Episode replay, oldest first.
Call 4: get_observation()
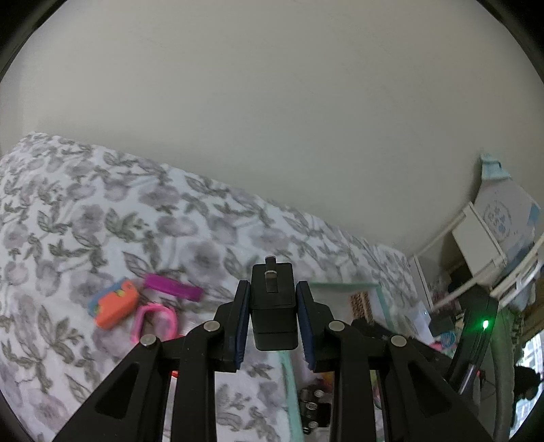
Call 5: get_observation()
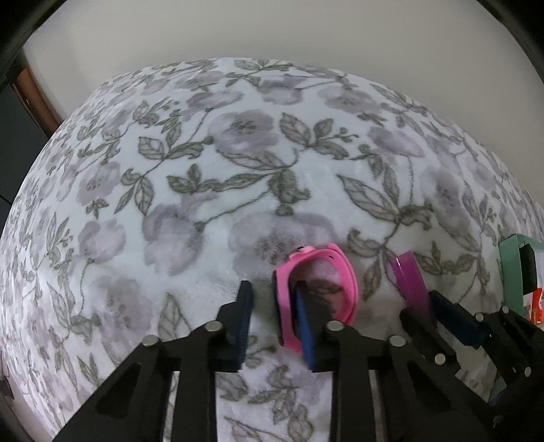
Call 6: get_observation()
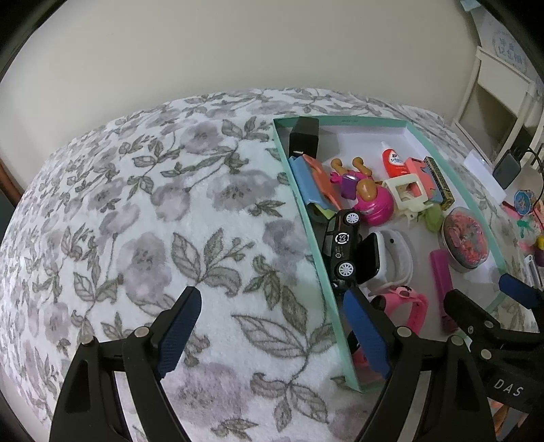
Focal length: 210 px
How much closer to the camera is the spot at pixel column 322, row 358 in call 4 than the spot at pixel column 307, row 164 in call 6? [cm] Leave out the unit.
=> 12.3
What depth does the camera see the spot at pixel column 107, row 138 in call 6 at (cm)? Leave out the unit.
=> 32.1
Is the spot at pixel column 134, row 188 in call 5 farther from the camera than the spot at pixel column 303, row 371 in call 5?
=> yes
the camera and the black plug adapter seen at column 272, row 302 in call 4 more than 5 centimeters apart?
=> yes
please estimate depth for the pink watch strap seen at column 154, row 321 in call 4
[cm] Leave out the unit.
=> 20.7
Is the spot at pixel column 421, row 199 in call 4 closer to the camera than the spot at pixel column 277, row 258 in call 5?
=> no
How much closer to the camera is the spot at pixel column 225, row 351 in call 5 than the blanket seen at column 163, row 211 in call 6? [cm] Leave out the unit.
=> 13.5
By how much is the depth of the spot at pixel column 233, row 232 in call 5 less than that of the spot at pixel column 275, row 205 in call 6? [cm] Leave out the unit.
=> 6.3
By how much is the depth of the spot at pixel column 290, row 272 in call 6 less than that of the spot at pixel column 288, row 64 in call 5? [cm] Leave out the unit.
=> 6.9
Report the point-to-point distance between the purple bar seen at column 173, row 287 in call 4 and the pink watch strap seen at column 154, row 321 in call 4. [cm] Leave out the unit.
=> 4.9
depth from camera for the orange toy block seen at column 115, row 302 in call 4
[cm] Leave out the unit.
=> 17.9
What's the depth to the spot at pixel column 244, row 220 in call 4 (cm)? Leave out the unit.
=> 37.0
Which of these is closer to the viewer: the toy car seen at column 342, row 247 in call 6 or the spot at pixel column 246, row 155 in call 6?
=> toy car seen at column 342, row 247 in call 6
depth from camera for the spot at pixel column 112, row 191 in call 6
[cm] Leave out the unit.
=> 22.9
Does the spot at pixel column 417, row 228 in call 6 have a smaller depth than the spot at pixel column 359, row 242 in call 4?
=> yes
